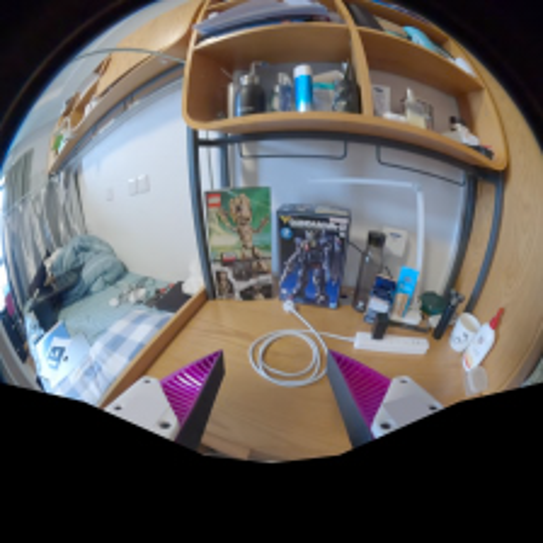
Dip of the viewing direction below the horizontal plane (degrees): 29
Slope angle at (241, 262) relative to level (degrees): 85
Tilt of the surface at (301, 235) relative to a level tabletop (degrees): 87
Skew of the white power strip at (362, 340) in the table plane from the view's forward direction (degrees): 73
